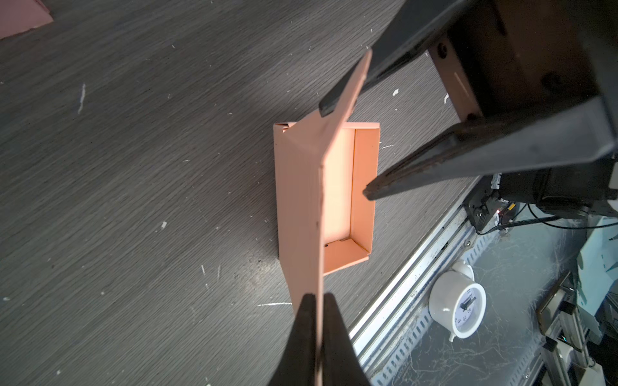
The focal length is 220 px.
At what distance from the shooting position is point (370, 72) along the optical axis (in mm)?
84

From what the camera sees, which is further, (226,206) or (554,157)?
(226,206)

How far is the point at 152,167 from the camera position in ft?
0.661

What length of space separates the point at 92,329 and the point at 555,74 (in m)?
0.349

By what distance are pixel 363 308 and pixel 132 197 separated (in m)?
0.312

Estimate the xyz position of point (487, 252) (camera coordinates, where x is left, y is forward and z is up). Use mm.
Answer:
(-336, 424, -126)

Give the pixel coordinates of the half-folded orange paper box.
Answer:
(337, 187)

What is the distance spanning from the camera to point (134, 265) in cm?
20.3

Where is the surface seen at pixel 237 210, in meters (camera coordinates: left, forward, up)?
(0.086, 0.235, -0.027)

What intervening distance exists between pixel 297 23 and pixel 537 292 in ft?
2.465

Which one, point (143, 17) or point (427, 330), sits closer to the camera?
point (143, 17)

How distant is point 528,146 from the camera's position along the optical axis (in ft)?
0.246

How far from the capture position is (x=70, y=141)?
0.178 meters

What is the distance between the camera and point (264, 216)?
0.248 m

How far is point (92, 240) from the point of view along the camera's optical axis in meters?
0.189

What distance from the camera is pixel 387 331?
1.114ft

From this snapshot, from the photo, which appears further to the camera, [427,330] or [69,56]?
[427,330]

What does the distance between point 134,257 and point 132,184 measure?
0.064m
